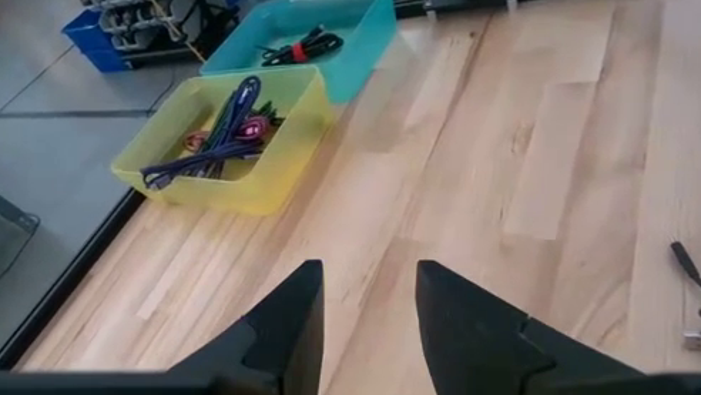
1. I want to know how far the point at x=302, y=33 is from the camera. (Unit: millimeters) Reply in plain English.
It's about 762mm away.
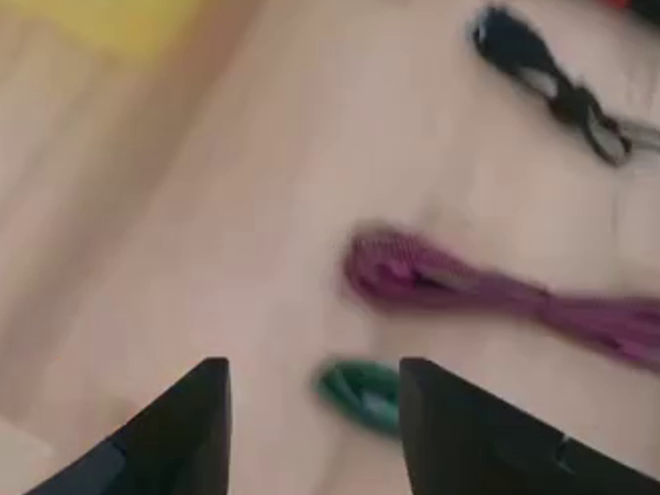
2. I want to know how far the point at x=103, y=315 is from the camera. (Unit: millimeters) Reply in plain English.
It's about 251mm away.
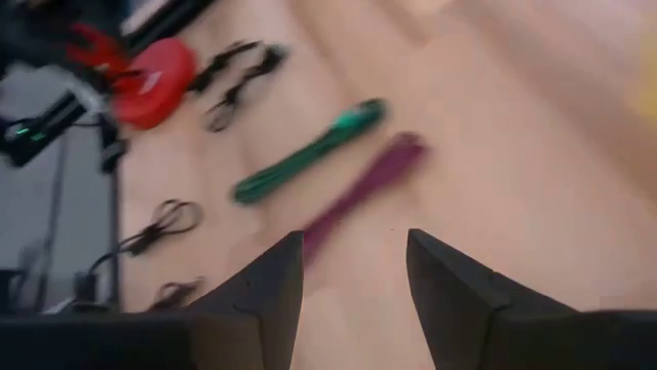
3. I want to know how far the point at x=579, y=118 is from the camera. (Unit: millimeters) Reply in plain English.
It's about 223mm away.
